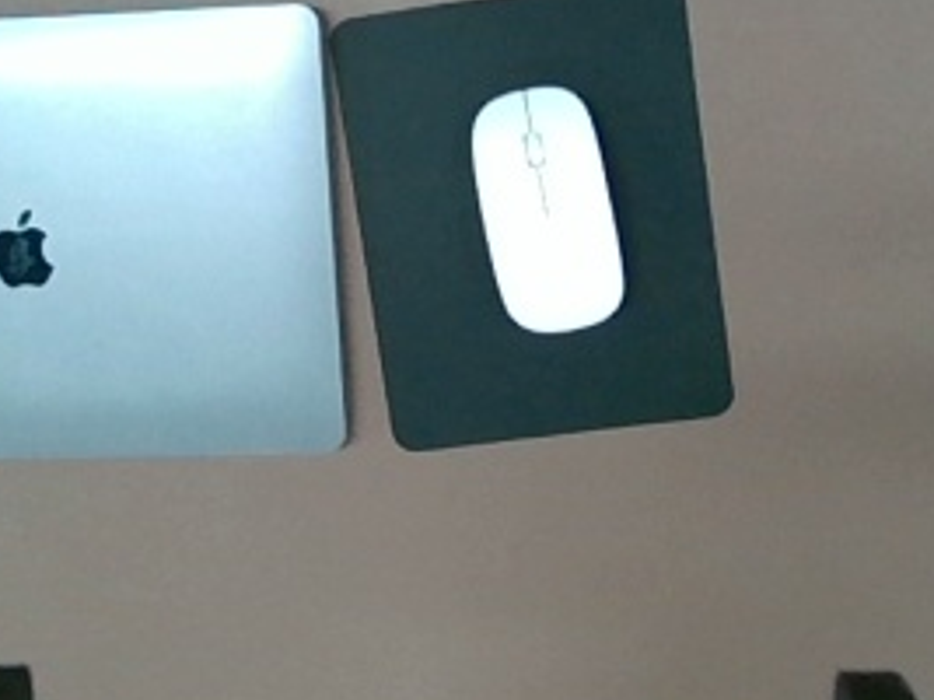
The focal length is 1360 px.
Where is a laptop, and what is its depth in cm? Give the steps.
Location: (12, 239)
Endpoints: (8, 22), (30, 455)
Size in pixels = √((30 − 8)² + (455 − 22)²) = 434 px
Physical size ≈ 20.9 cm
Distance from the camera = focal length × physical size ÷ size in pixels = 1360 × 20.9 ÷ 434 = 65.5 cm
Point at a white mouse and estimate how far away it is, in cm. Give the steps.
Location: (533, 145)
Endpoints: (524, 93), (569, 330)
Size in pixels = √((569 − 524)² + (330 − 93)²) = 241 px
Physical size ≈ 11.1 cm
Distance from the camera = focal length × physical size ÷ size in pixels = 1360 × 11.1 ÷ 241 = 62.6 cm
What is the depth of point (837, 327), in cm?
63.6
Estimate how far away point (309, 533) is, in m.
0.665
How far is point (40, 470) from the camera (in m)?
0.668
